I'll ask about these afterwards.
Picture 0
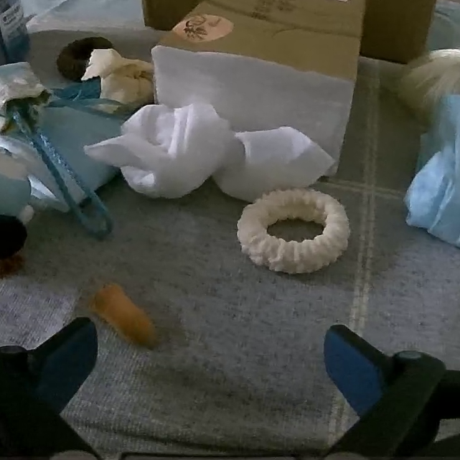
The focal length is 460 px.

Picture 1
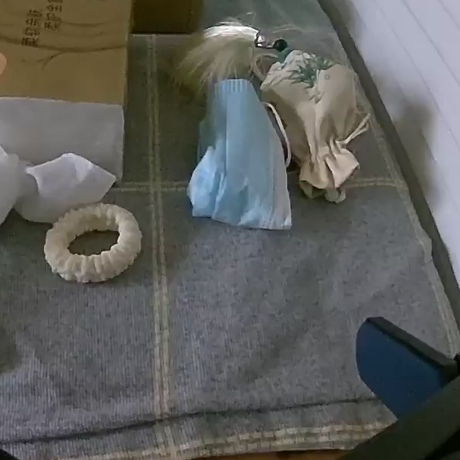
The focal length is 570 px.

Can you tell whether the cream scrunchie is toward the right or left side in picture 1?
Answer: left
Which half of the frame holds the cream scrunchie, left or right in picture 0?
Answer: right
